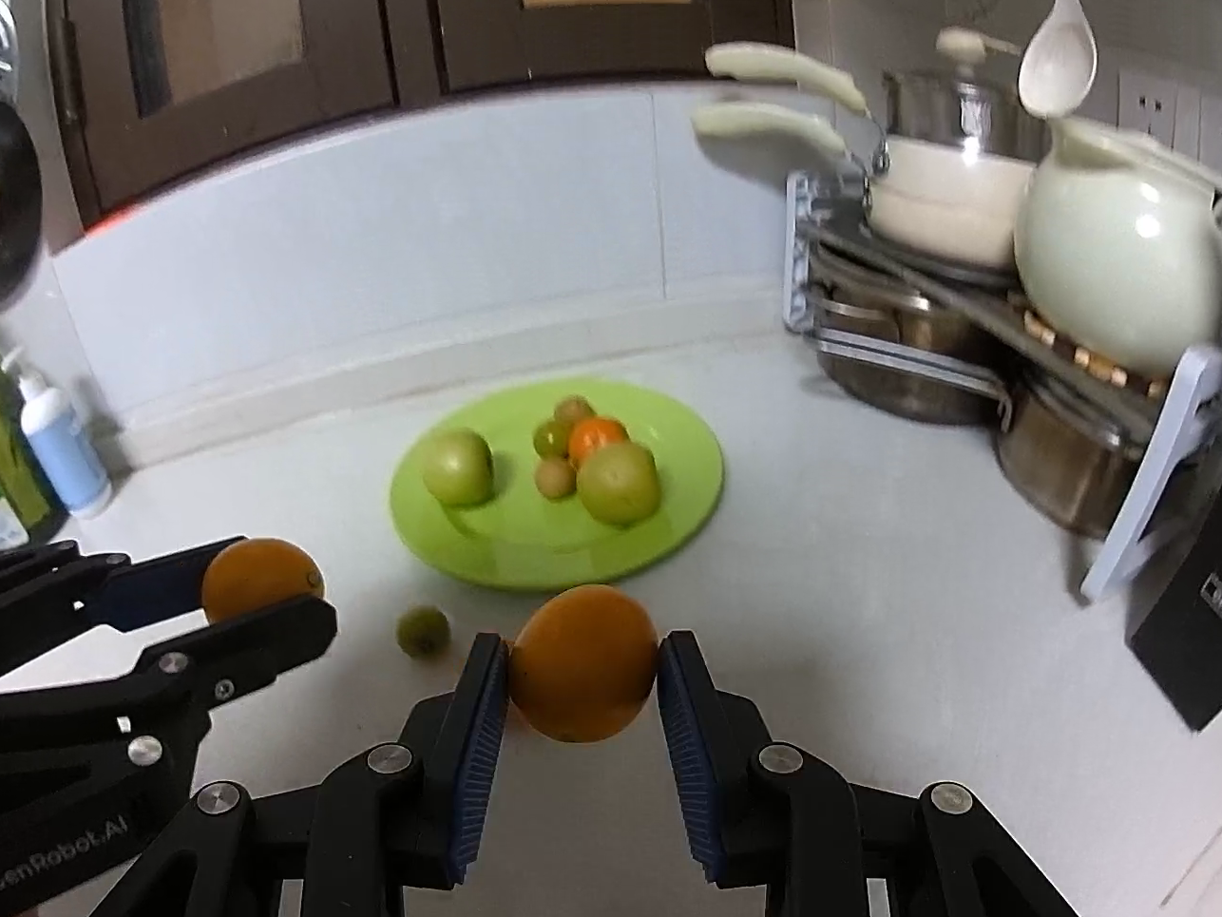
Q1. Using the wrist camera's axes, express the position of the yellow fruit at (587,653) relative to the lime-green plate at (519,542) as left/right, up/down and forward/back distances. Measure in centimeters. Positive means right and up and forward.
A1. [+4.0, +0.0, -24.0]

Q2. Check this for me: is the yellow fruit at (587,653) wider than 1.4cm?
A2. yep

